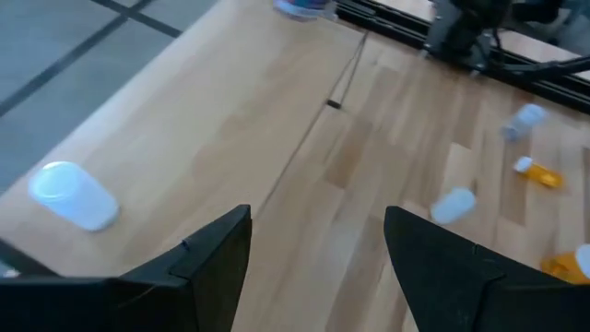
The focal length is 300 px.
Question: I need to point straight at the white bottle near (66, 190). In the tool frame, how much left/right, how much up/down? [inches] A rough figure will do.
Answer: left by 6, down by 1

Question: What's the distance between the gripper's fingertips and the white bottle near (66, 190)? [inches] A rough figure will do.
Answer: 7

